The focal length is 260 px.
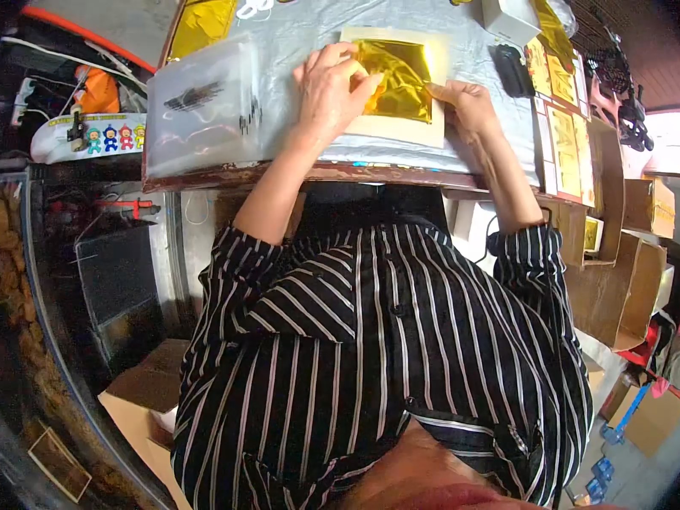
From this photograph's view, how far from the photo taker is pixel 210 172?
14.48 inches

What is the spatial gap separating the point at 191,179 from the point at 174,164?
0.045 metres

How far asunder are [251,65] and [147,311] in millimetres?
1029

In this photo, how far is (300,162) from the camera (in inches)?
11.45

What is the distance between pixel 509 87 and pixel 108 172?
141.5 centimetres

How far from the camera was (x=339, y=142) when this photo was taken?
14.22 inches

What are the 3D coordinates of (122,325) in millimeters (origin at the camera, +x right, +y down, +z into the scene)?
(-804, 260, 693)

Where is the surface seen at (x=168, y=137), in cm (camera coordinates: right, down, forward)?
(-29.5, -20.2, 34.8)

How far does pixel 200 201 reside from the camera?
105.8cm

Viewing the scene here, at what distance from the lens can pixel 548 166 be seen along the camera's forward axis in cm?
32.7

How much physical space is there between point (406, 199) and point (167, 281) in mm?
1088

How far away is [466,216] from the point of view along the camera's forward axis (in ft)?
3.312

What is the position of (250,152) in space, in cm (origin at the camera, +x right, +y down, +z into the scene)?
(-13.6, -15.6, 36.2)

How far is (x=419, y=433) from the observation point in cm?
14.2

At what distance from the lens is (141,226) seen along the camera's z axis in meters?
0.991

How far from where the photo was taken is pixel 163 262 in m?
0.998
